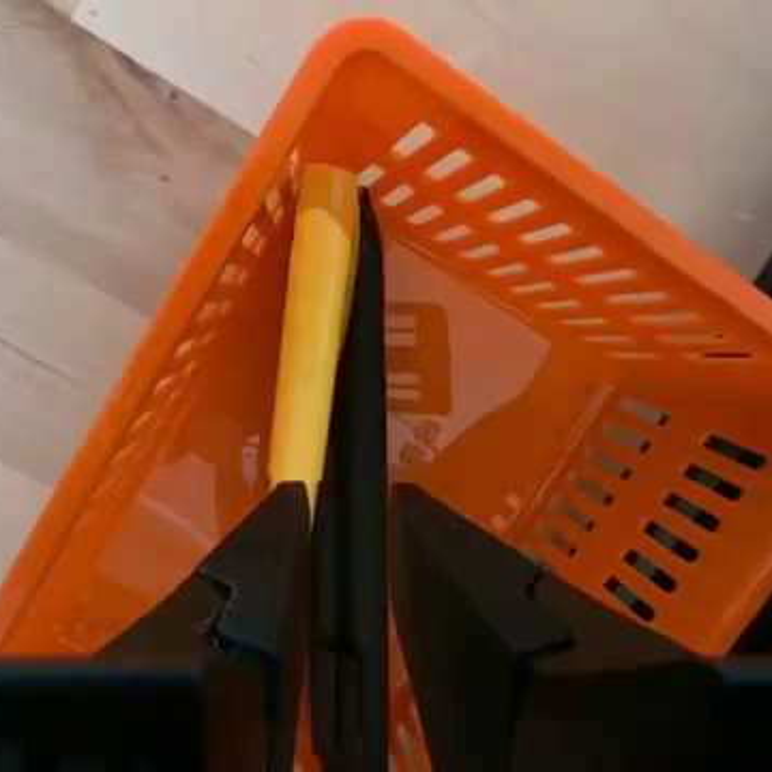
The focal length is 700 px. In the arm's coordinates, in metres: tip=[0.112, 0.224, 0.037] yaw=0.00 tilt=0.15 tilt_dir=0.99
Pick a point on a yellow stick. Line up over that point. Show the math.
Yellow stick: at (312, 322)
Spot straight below the gripper: (353, 499)
Error right in the picture ≈ -0.006 m
Error up in the picture ≈ 0.028 m
Picture right, in the arm's axes = (cos(yaw), sin(yaw)) = (cos(0.00), sin(0.00)) = (1.000, 0.000)
Picture up, in the arm's axes = (-sin(yaw), cos(yaw)) = (0.000, 1.000)
Move = error right * picture right + error up * picture up = -0.006 * (1.000, 0.000) + 0.028 * (0.000, 1.000) = (-0.006, 0.028) m
Target = tip + move = (0.112, 0.224) + (-0.006, 0.028) = (0.106, 0.252) m
Distance to move = sqrt((-0.006)^2 + 0.028^2) = 0.029 m
Lined up before the move (within 0.02 m)? 0.029 >= 0.02, so no
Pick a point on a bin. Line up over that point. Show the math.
Bin: at (616, 322)
Spot straight below the gripper: (353, 499)
Error right in the picture ≈ 0.054 m
Error up in the picture ≈ 0.026 m
Picture right, in the arm's axes = (cos(yaw), sin(yaw)) = (cos(0.00), sin(0.00)) = (1.000, 0.000)
Picture up, in the arm's axes = (-sin(yaw), cos(yaw)) = (0.000, 1.000)
Move = error right * picture right + error up * picture up = 0.054 * (1.000, 0.000) + 0.026 * (0.000, 1.000) = (0.054, 0.026) m
Target = tip + move = (0.112, 0.224) + (0.054, 0.026) = (0.166, 0.250) m
Distance to move = sqrt(0.054^2 + 0.026^2) = 0.060 m
Lined up before the move (within 0.02 m)? 0.060 >= 0.02, so no
